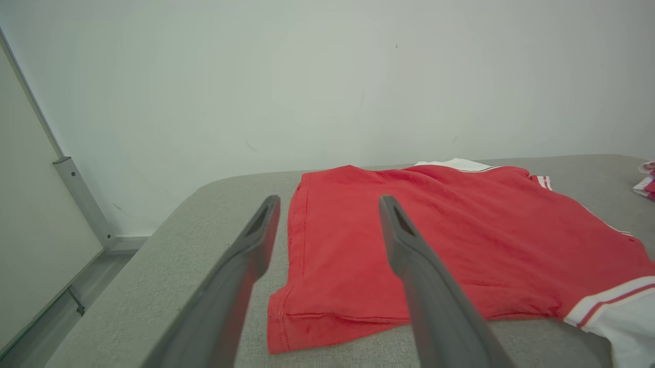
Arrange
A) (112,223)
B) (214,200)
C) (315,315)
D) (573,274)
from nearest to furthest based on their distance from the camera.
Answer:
1. (315,315)
2. (573,274)
3. (214,200)
4. (112,223)

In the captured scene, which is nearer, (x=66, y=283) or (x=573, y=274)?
(x=573, y=274)

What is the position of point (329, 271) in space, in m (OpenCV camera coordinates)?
(0.004, 0.099, 0.261)

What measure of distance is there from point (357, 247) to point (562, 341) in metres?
0.20

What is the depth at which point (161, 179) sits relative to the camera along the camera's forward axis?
720 millimetres

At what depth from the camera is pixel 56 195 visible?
62.3 cm

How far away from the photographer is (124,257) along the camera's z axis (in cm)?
77.3

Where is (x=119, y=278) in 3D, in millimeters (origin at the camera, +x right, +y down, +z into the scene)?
(-266, 132, 313)

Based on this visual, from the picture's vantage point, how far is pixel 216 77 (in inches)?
23.87

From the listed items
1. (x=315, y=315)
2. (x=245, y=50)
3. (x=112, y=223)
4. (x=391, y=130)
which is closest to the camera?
(x=315, y=315)

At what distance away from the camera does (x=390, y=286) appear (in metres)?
0.25

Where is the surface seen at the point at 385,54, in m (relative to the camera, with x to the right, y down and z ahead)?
(0.140, -0.290, 0.591)

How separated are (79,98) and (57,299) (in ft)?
1.74

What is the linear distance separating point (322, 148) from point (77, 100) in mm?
646

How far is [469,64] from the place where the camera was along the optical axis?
23.78 inches

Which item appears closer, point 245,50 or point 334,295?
point 334,295

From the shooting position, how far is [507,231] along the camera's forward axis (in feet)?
0.99

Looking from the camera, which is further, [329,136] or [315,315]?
[329,136]

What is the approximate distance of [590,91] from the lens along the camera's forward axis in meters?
0.63

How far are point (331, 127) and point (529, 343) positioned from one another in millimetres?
558

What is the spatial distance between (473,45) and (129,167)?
3.155ft

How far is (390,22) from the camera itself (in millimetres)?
563

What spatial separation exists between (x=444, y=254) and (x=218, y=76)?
60.9cm
